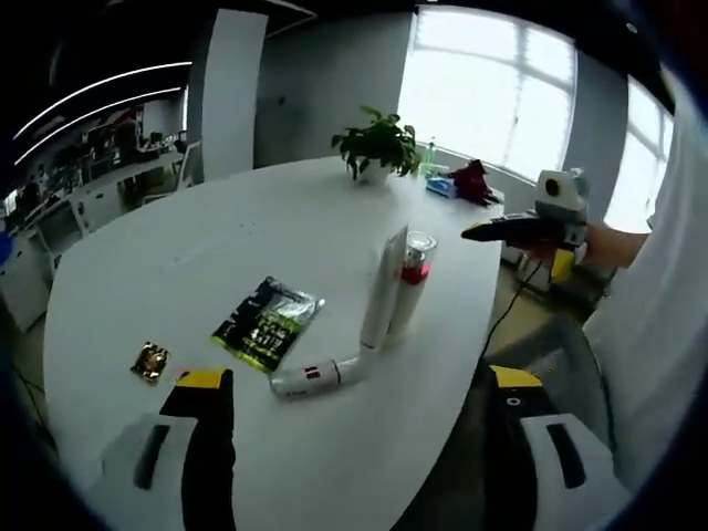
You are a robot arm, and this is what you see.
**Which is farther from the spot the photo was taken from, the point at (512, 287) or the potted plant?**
The point at (512, 287)

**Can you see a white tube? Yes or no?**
Yes

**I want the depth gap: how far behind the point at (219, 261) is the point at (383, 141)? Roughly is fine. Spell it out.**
Forty-two centimetres

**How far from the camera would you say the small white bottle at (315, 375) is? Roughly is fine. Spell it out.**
Twenty-five centimetres

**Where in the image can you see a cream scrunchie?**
No cream scrunchie visible

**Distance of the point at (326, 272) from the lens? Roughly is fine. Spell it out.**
Forty-six centimetres

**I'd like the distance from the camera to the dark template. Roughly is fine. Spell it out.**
Not found

